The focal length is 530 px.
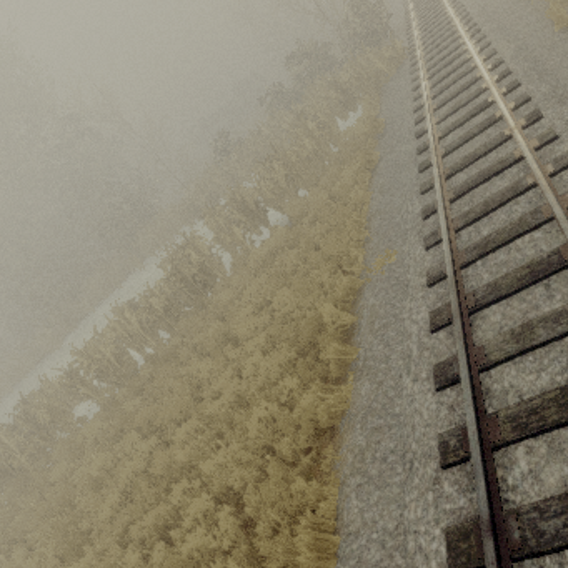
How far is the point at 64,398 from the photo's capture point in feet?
63.6

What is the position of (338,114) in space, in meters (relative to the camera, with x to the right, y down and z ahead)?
(2.39, -7.44, 22.88)

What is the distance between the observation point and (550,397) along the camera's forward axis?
500 centimetres

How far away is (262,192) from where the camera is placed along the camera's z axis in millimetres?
18802

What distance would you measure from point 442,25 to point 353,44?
34.1 feet

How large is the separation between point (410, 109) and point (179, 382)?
32.2 ft

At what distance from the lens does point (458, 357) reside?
5.99 meters

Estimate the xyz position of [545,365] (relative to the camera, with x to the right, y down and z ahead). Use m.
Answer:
(2.63, 0.81, 5.38)

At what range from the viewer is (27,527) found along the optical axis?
1354 cm

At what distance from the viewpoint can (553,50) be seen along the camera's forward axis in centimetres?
1127

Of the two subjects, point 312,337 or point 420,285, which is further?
point 312,337

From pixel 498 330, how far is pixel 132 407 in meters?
10.5

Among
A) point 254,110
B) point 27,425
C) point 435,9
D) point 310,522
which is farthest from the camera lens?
point 254,110

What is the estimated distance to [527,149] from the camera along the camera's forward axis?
8213 millimetres

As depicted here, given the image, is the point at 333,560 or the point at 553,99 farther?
the point at 553,99

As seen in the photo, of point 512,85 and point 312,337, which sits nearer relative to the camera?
point 312,337

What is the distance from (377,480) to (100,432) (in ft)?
35.4

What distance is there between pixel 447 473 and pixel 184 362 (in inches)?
396

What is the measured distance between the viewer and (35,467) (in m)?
16.5

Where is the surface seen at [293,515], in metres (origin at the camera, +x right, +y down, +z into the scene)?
(0.13, 2.99, 7.06)

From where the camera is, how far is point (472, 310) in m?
6.69

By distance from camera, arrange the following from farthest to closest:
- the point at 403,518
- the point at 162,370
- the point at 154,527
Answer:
1. the point at 162,370
2. the point at 154,527
3. the point at 403,518

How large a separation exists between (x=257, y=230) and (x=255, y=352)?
9.19 metres
